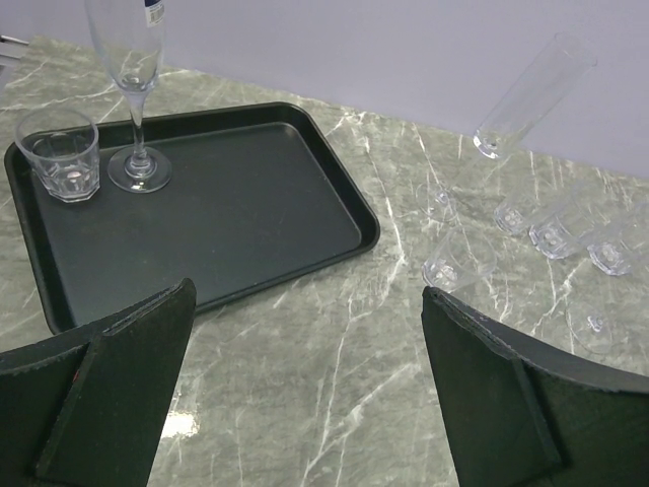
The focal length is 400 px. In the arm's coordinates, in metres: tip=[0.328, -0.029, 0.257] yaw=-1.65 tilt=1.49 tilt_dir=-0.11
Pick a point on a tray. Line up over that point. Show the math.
Tray: pixel (260, 208)
Going straight down, the gripper lands at: (229, 417)
Offset right in the image ≈ 0.002 m
Offset up in the image ≈ 0.227 m
Image right, in the arm's axes = (cos(yaw), sin(yaw)) = (cos(-1.65), sin(-1.65)) = (-0.079, -0.997)
Image up, in the arm's axes = (-sin(yaw), cos(yaw)) = (0.997, -0.079)
Move = offset right × image right + offset up × image up = 0.002 × (-0.079, -0.997) + 0.227 × (0.997, -0.079) = (0.226, -0.020) m
Goal = tip + move = (0.328, -0.029) + (0.226, -0.020) = (0.554, -0.049) m
Distance to move = √(0.226² + (-0.020)²) = 0.227 m
Already lined up (within 0.02 m)? 0.227 ≥ 0.02, so no
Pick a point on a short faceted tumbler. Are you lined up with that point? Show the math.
Short faceted tumbler: pixel (57, 139)
Going straight down, the gripper lands at: (229, 417)
Offset right in the image ≈ -0.208 m
Offset up in the image ≈ 0.233 m
Image right, in the arm's axes = (cos(yaw), sin(yaw)) = (cos(-1.65), sin(-1.65)) = (-0.079, -0.997)
Image up, in the arm's axes = (-sin(yaw), cos(yaw)) = (0.997, -0.079)
Move = offset right × image right + offset up × image up = -0.208 × (-0.079, -0.997) + 0.233 × (0.997, -0.079) = (0.249, 0.189) m
Goal = tip + move = (0.328, -0.029) + (0.249, 0.189) = (0.577, 0.160) m
Distance to move = √(0.249² + 0.189²) = 0.313 m
Lined up (within 0.02 m)? 0.313 ≥ 0.02, so no
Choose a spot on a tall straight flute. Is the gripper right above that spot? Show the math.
Tall straight flute: pixel (560, 66)
Going straight down, the gripper lands at: (229, 417)
Offset right in the image ≈ 0.238 m
Offset up in the image ≈ 0.283 m
Image right, in the arm's axes = (cos(yaw), sin(yaw)) = (cos(-1.65), sin(-1.65)) = (-0.079, -0.997)
Image up, in the arm's axes = (-sin(yaw), cos(yaw)) = (0.997, -0.079)
Move = offset right × image right + offset up × image up = 0.238 × (-0.079, -0.997) + 0.283 × (0.997, -0.079) = (0.263, -0.260) m
Goal = tip + move = (0.328, -0.029) + (0.263, -0.260) = (0.591, -0.289) m
Distance to move = √(0.263² + (-0.260)²) = 0.370 m
Lined up (within 0.02 m)? 0.370 ≥ 0.02, so no
